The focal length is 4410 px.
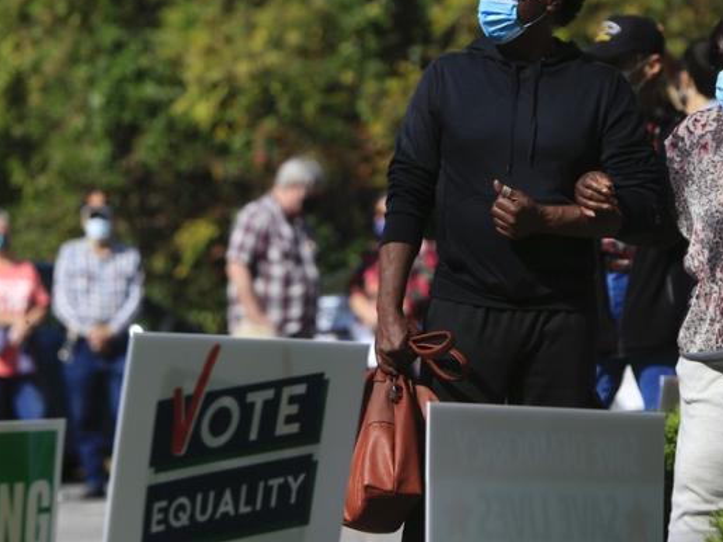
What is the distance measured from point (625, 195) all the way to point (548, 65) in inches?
16.3

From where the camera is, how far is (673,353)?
14.8 meters

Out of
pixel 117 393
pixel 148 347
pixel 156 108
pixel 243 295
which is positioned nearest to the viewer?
pixel 148 347

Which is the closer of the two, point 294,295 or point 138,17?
point 294,295

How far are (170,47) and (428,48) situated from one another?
2363 mm

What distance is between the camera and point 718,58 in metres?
11.6

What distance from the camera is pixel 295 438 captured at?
10629mm

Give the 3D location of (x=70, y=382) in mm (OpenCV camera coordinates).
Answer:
(-1761, 676, 26678)

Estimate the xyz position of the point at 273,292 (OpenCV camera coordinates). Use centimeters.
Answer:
(-45, 11, 2247)

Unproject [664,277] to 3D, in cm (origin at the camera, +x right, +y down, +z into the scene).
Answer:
(100, 2, 1456)

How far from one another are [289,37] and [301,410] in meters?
27.6

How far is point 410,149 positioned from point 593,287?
63cm

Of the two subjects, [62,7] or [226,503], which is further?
[62,7]

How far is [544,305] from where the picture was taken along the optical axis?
11368mm

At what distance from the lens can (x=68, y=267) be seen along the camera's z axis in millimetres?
26856

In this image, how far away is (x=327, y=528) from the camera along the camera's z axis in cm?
1078

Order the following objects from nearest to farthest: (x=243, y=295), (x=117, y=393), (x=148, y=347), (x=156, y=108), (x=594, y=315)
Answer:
1. (x=148, y=347)
2. (x=594, y=315)
3. (x=243, y=295)
4. (x=117, y=393)
5. (x=156, y=108)

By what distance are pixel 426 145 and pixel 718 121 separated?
2.53 feet

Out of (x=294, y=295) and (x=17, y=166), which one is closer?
(x=294, y=295)

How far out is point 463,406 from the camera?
10.5m

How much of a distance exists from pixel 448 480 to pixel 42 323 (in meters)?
17.7

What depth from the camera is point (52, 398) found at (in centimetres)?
2863

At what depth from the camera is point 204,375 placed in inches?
399
